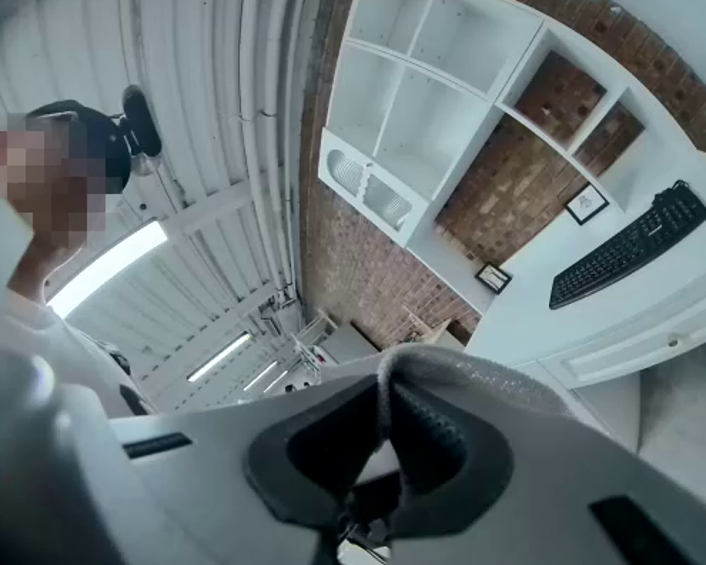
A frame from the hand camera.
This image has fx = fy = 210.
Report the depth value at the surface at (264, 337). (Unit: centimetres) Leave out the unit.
477.1
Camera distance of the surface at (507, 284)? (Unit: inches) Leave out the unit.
35.4
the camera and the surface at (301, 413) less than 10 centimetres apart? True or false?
True
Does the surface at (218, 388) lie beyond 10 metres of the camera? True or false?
False
